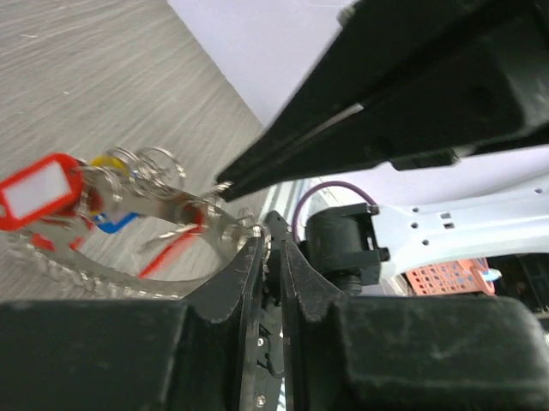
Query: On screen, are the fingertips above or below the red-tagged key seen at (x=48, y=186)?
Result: below
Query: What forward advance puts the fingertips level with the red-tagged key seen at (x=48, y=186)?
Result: 1.7 cm
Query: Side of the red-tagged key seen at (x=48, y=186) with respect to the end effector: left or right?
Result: left
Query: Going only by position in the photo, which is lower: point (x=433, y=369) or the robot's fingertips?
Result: point (x=433, y=369)
